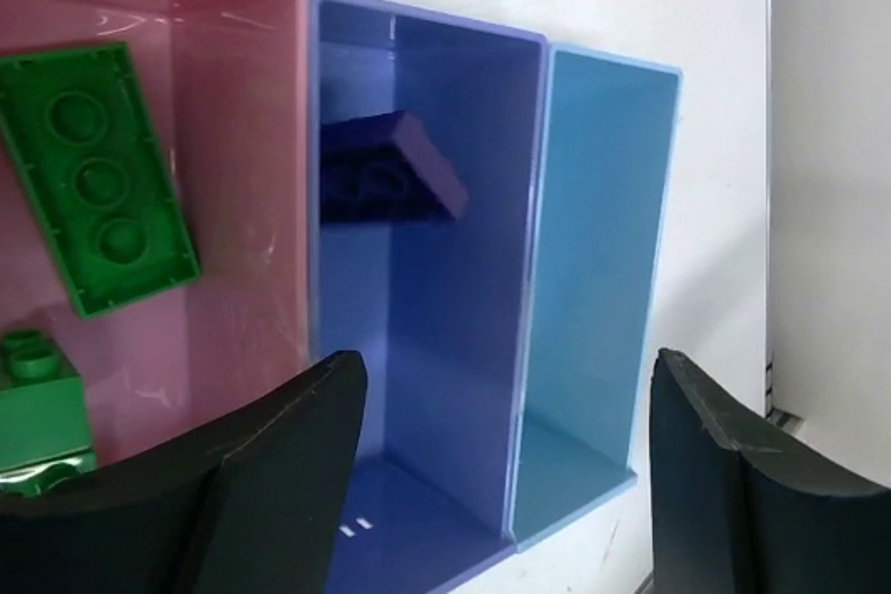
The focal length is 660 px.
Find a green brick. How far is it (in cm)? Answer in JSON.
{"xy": [69, 107], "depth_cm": 15.6}
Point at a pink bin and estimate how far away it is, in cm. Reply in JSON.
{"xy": [214, 32], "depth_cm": 15.7}
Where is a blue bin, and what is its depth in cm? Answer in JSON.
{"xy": [421, 294], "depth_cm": 23.5}
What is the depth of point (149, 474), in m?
0.077
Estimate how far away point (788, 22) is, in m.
0.481
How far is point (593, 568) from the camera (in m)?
0.421
